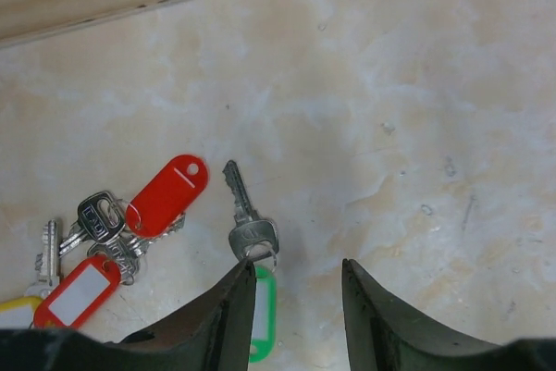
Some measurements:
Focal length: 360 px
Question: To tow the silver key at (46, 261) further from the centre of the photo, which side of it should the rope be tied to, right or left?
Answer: left

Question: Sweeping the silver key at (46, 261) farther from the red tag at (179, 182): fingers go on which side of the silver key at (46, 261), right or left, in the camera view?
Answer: right

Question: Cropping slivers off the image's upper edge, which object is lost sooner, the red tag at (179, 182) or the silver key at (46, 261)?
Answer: the red tag

